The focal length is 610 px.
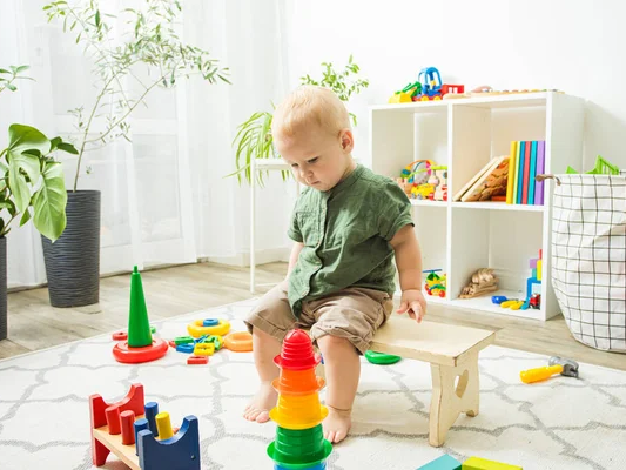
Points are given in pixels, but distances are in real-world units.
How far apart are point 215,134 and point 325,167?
203 cm

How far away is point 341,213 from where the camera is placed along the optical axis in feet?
4.50

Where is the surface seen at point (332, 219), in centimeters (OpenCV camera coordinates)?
(5, -4, 139)

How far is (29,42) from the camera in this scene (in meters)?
2.57

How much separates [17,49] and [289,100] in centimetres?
176

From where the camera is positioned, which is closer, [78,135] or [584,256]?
[584,256]

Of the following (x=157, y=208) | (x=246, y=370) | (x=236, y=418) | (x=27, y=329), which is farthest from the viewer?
(x=157, y=208)

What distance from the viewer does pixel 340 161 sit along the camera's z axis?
1.34 m

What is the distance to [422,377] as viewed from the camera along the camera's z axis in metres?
1.61

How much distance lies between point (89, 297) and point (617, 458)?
1.95 metres

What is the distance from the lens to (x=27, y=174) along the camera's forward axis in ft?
5.94

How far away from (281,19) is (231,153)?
2.61ft

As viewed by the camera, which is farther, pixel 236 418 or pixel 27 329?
pixel 27 329

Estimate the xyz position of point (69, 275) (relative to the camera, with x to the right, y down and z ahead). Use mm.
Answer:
(-936, 156, 2379)

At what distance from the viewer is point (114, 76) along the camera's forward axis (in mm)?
2535

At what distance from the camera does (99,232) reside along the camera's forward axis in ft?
8.06

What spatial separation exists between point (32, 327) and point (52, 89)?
3.60 feet

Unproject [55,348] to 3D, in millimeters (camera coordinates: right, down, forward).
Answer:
(-784, 345, 1882)

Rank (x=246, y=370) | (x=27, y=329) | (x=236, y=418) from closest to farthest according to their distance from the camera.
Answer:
(x=236, y=418), (x=246, y=370), (x=27, y=329)

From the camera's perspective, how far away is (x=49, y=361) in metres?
1.77

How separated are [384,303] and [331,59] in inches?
80.7

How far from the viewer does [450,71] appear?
2.68 m

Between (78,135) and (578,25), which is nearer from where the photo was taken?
(578,25)
